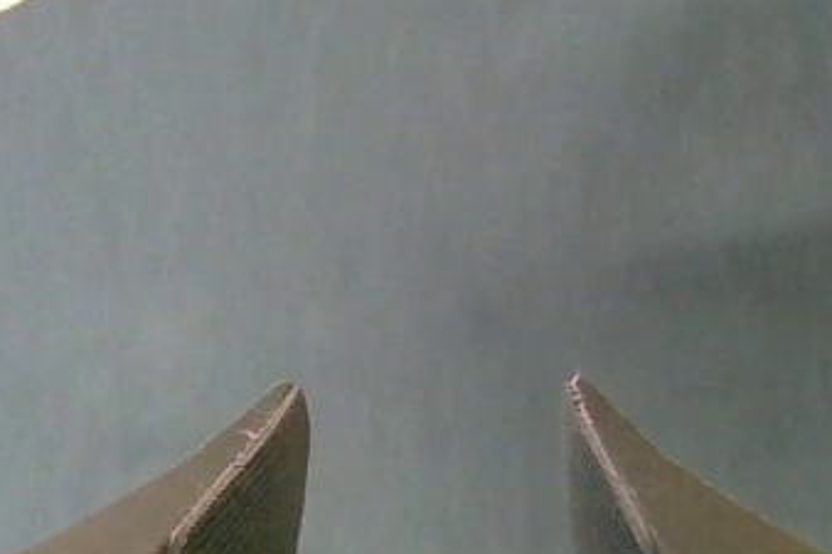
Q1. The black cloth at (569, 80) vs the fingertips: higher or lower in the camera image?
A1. The black cloth at (569, 80) is higher in the camera image.

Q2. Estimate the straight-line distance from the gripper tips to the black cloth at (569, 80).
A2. About 8.7 cm straight-line.

